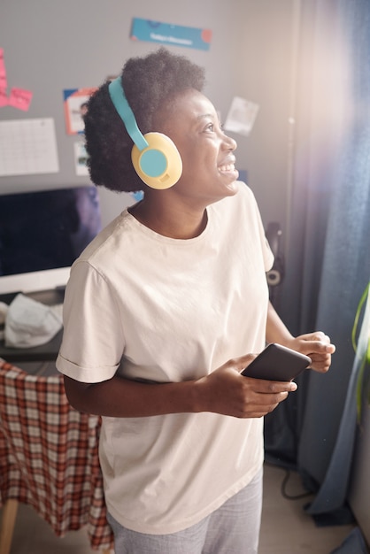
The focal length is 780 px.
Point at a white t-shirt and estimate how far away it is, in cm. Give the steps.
Position in the image: (171, 342)
Opposite edges: (160, 534), (208, 207)
Size in pixels = √((208 - 160)² + (534 - 207)²) = 331 px
Real size ≈ 56.8 cm
Depth = focal length × real size / size in pixels = 780 × 56.8 / 331 = 133.8 cm
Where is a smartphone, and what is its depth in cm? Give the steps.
Position in the image: (277, 364)
Opposite edges: (242, 370), (311, 359)
Size in pixels = √((311 - 242)² + (370 - 359)²) = 70 px
Real size ≈ 10.8 cm
Depth = focal length × real size / size in pixels = 780 × 10.8 / 70 = 120.3 cm
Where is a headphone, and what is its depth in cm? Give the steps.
Position in the image: (148, 146)
Opposite edges: (110, 82), (171, 186)
Size in pixels = √((171 - 110)² + (186 - 82)²) = 121 px
Real size ≈ 19.3 cm
Depth = focal length × real size / size in pixels = 780 × 19.3 / 121 = 124.4 cm
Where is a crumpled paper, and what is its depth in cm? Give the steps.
Position in the image: (30, 323)
Opposite edges: (5, 326), (61, 319)
Size in pixels = √((61 - 5)² + (326 - 319)²) = 56 px
Real size ≈ 16.5 cm
Depth = focal length × real size / size in pixels = 780 × 16.5 / 56 = 229.8 cm
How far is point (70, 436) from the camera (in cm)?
185.1
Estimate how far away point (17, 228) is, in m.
2.448
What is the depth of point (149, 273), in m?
1.277
